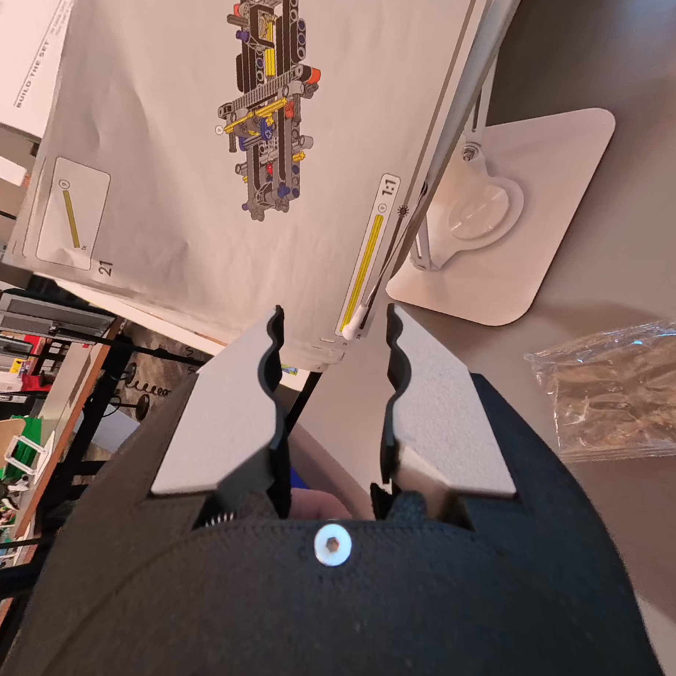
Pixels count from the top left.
Camera distance of the spot at pixel (261, 226)? Reply in plain English.
Answer:
Approximately 16.7 cm.
In this image, which is closer: the spot at pixel (394, 473) or the spot at pixel (141, 217)? Reply in plain English.
Answer:
The spot at pixel (394, 473) is closest.
Can you tell if the spot at pixel (250, 387) is closer to the camera than the spot at pixel (78, 604)?
Answer:
nope
How far is the spot at pixel (203, 4) to the spot at pixel (78, 604)? Reply in plain English.
Answer:
22.3 cm or so.
Has the spot at pixel (203, 4) got more than 25 cm of space between it and the camera?
Answer:
nope
